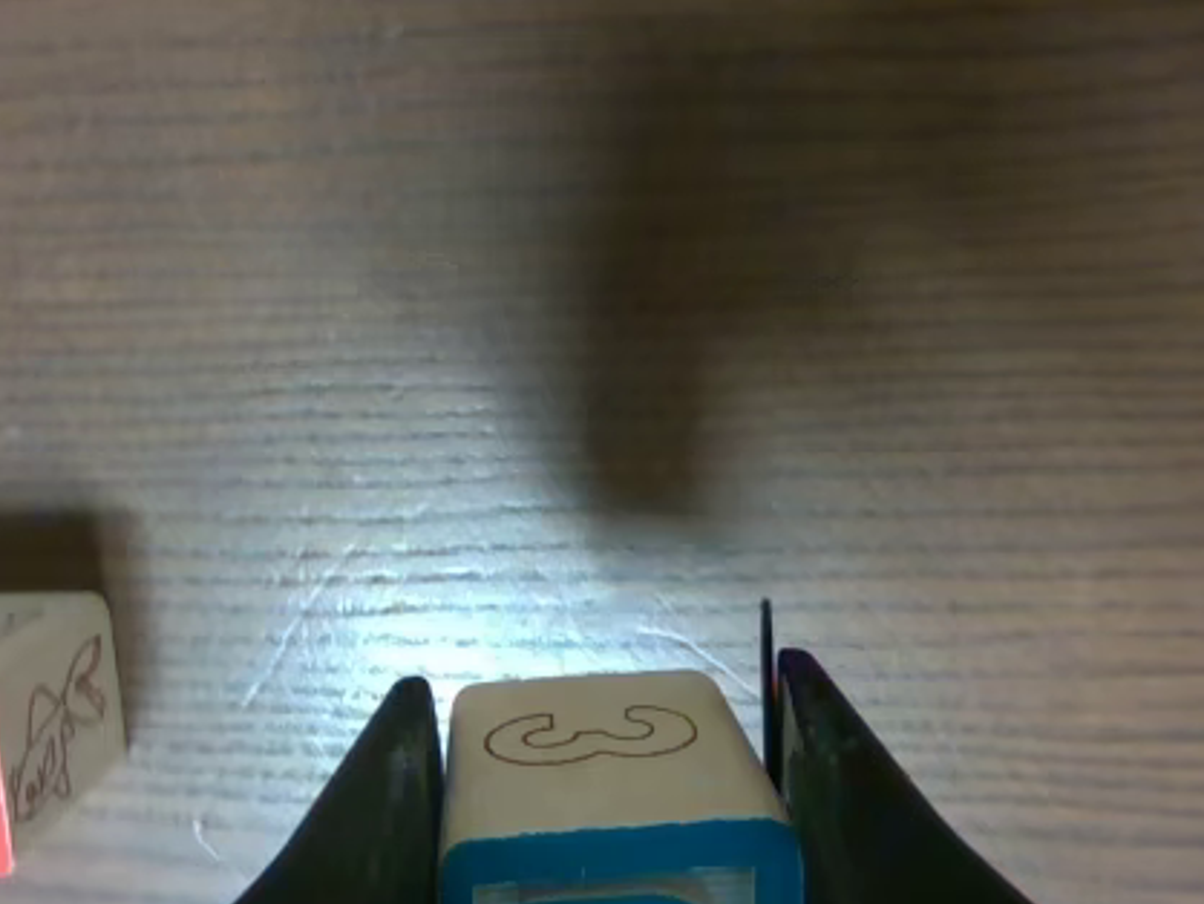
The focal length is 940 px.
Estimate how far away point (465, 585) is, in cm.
15.0
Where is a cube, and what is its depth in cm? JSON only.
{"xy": [617, 833], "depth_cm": 7.2}
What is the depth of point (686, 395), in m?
0.143
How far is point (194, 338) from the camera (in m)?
0.146
